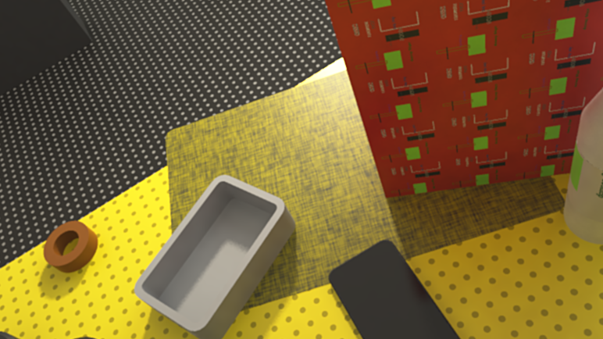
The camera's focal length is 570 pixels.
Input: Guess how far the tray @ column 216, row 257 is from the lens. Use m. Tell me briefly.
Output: Close to 0.606 m.
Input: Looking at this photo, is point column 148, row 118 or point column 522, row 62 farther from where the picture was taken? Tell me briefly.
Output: That would be point column 148, row 118.
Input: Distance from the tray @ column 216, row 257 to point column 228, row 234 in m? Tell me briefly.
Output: roughly 0.028 m
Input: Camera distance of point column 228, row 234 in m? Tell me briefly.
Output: 0.619 m, roughly.
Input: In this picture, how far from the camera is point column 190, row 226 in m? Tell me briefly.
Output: 0.602 m from the camera.
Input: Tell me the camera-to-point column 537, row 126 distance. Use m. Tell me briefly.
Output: 0.492 m or so.
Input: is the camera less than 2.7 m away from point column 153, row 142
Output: Yes
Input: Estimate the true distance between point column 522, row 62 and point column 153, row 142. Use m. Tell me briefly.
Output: Best guess: 1.427 m.
